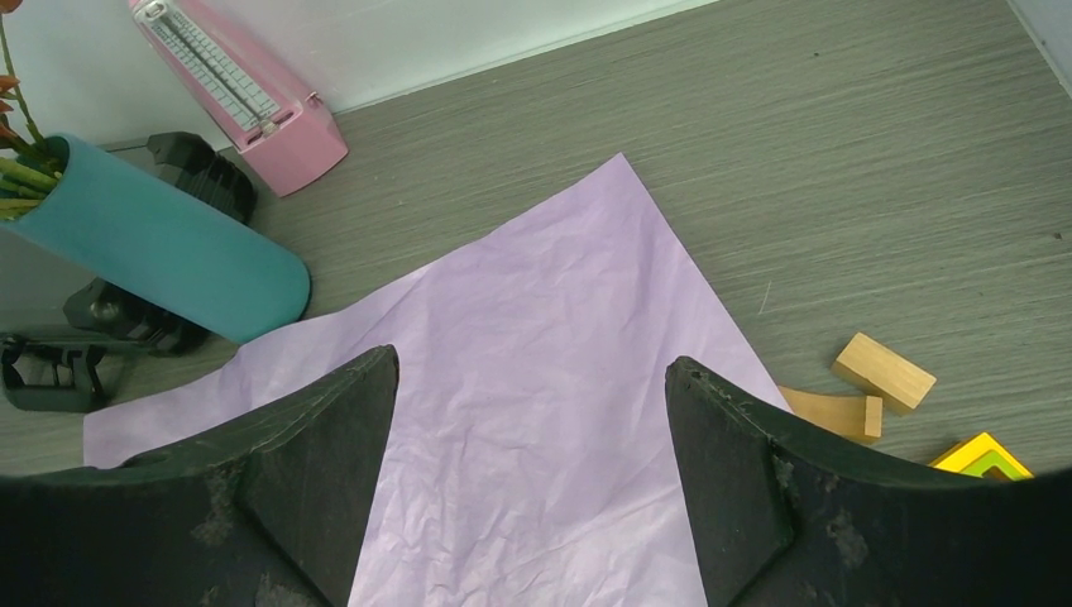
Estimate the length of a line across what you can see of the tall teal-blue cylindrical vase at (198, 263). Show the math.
True size ≈ 20.3 cm
Edges: (54, 189), (299, 316)
Apparent size = sqrt((299 - 54)^2 + (316 - 189)^2) = 276 px
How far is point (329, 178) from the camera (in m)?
0.588
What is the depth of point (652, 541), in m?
0.339
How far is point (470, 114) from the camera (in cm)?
56.4
